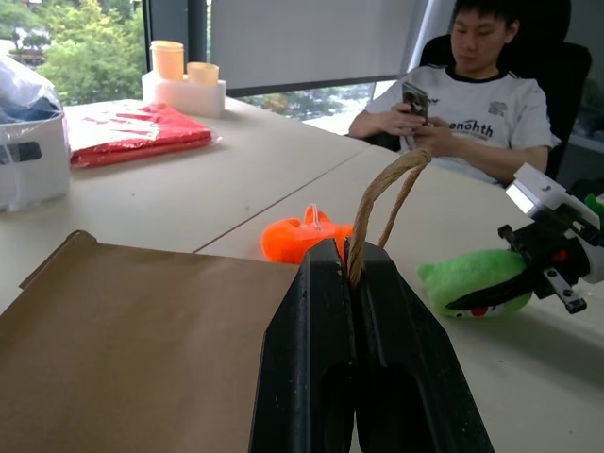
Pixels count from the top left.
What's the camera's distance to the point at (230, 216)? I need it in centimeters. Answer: 42.5 centimeters.
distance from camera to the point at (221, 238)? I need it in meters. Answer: That's 0.387 meters.
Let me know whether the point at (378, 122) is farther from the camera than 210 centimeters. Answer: no
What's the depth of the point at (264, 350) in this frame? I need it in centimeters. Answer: The camera is 6.3 centimeters from the point at (264, 350).
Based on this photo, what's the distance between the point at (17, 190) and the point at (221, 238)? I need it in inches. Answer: Approximately 7.7 inches.
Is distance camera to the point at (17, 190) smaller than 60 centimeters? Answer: yes
